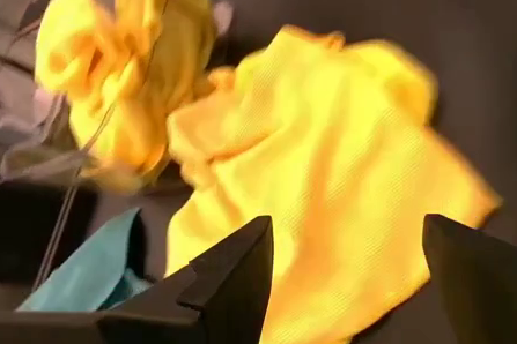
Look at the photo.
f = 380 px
tool tip to the big yellow towel at (332, 156) along axis = 12.4 centimetres.
